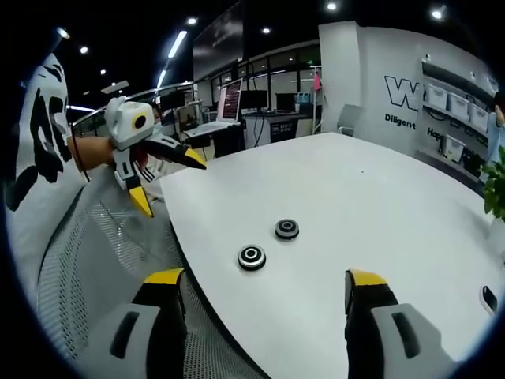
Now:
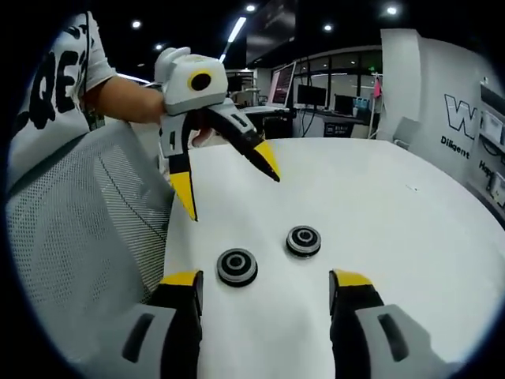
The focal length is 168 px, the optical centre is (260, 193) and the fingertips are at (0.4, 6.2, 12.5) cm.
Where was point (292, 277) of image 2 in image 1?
[287, 253]
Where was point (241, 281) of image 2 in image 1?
[256, 266]
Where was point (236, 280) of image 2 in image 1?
[253, 265]
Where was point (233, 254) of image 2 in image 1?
[248, 249]
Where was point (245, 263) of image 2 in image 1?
[257, 253]
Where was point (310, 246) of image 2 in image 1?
[292, 231]
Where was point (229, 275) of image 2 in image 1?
[248, 262]
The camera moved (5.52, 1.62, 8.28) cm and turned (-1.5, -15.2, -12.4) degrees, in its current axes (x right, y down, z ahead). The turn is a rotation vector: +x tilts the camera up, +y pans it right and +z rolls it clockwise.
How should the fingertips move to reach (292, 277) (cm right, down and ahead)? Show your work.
Same point in image 1: (287, 253)
Lens distortion: too large to triangulate
Depth by eye: about 16.3 cm
Right of the camera: about 3.5 cm
Down from the camera: about 9.1 cm
Offset = (right, down, depth) - fingertips = (3.5, 9.1, 16.3) - (0.4, 6.2, 12.5) = (3.1, 2.9, 3.8) cm
Between the fingers? no
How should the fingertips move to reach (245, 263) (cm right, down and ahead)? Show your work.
Same point in image 1: (257, 253)
Lens distortion: small
Without the rotation = (257, 253) rotated by (1.5, 15.2, 12.4) degrees = (289, 252)
Shift in x = 289 - 245 = 44 px
Pixels from centre = 289 - 260 = 29 px
Depth = (focal length * move right - pixels from centre * move ahead) / shift = (168 * 5.52 - 29 * 8.28) / 44 = (927.36 - 240.12) / 44 = 687.24 / 44 = 15.6 cm
Right of the camera: about -1.4 cm
Down from the camera: about 6.9 cm
Offset = (right, down, depth) - fingertips = (-1.4, 6.9, 15.6) - (0.4, 6.2, 12.5) = (-1.8, 0.7, 3.1) cm
Between the fingers? no
